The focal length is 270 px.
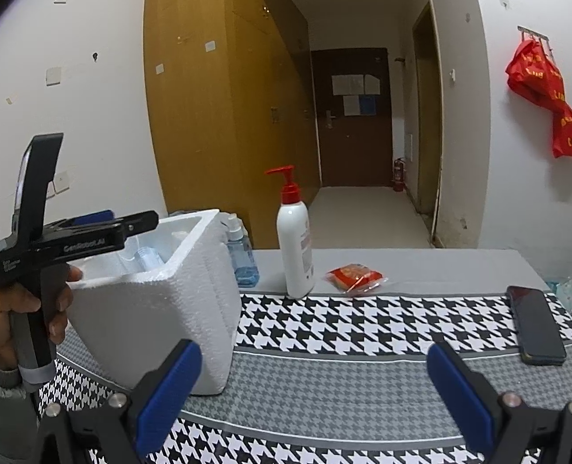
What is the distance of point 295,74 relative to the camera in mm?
2528

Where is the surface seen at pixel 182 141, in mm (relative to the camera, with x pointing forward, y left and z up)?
(1475, 619, 548)

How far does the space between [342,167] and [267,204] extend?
2.265 m

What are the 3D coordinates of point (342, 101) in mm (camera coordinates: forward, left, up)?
(3415, -726, 1830)

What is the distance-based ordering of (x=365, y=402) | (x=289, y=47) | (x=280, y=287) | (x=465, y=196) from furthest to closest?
(x=289, y=47) > (x=465, y=196) > (x=280, y=287) > (x=365, y=402)

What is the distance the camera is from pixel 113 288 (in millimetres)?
207

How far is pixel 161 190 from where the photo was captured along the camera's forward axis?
5.390ft

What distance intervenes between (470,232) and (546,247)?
1.669 feet

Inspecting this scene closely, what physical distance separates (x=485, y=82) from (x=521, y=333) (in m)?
1.237

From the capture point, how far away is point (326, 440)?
0.651 feet

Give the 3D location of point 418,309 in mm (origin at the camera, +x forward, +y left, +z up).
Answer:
(347, -191, -110)

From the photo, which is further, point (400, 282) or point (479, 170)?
point (479, 170)

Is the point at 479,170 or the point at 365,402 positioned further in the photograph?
the point at 479,170

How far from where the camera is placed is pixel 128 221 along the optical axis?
0.670 feet

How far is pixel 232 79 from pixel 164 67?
0.478 m

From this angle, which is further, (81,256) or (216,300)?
(216,300)

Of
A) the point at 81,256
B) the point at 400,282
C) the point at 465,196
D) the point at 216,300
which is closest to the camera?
the point at 81,256

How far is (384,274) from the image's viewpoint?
445 millimetres

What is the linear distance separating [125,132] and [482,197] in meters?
1.944

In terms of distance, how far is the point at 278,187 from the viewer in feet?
6.930

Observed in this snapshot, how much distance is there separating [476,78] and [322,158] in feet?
9.493

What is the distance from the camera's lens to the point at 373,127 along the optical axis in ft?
11.289

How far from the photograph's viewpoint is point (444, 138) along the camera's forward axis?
1636 mm
